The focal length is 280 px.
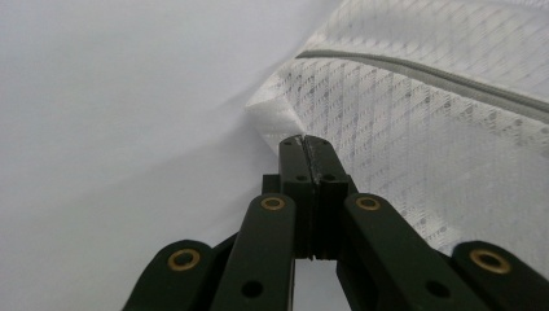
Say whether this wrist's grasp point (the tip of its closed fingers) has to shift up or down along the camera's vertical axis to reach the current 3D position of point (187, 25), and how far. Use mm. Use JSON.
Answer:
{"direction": "up", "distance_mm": 70}

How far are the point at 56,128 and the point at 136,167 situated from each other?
0.04 metres

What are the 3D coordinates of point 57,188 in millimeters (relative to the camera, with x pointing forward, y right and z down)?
(110, -86, 13)

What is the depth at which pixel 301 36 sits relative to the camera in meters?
0.17

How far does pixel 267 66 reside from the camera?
0.15 metres

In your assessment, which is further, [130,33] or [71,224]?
[130,33]

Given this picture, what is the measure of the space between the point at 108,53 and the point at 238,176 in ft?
0.28

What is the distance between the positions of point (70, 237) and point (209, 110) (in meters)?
0.08

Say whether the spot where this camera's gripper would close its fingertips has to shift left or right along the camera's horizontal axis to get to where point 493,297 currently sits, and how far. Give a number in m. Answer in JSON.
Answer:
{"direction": "right", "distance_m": 0.029}

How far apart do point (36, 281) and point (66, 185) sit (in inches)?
1.38

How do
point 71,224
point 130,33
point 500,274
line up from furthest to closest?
point 130,33
point 71,224
point 500,274

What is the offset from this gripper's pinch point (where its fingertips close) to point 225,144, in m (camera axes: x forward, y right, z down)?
(0.023, -0.033, -0.007)

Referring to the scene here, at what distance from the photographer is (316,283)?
0.12 metres

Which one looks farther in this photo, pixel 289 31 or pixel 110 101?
pixel 289 31

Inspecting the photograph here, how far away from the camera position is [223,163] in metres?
0.13

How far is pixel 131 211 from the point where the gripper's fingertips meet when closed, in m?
0.07

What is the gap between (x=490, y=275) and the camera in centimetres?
5.4

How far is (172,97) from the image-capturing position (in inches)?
5.24

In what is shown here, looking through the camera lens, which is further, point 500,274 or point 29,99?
point 29,99

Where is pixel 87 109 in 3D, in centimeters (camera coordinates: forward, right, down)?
(12.2, -8.2, -2.0)

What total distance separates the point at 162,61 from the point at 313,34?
92 millimetres

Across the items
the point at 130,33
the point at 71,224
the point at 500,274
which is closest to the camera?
the point at 500,274

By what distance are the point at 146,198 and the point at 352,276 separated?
87 millimetres

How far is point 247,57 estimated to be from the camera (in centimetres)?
15.2

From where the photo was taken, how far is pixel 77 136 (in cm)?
11.7

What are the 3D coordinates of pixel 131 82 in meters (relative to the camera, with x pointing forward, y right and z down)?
(0.130, -0.067, -0.034)

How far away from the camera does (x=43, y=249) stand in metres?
0.10
